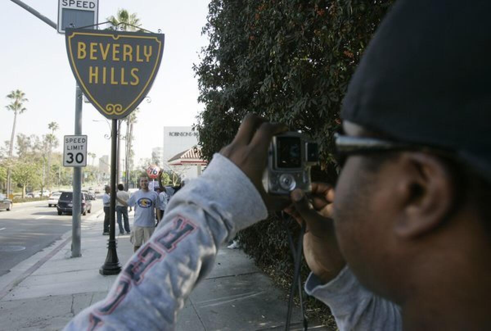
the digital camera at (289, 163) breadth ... 2.6 in
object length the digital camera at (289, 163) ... 3.8 in
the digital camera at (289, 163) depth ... 31.8 in
